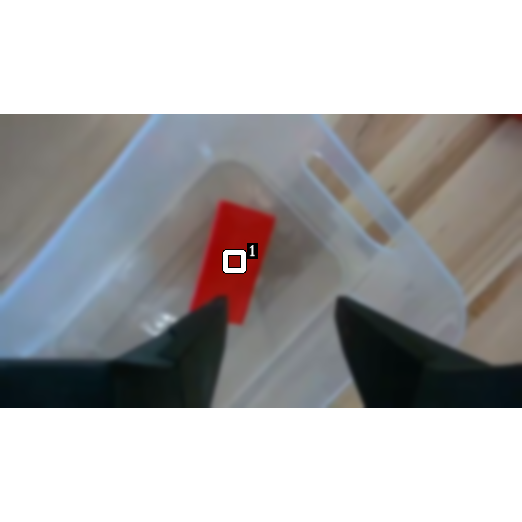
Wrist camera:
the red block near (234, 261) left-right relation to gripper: Left.
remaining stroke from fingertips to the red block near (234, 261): 0.03 m.
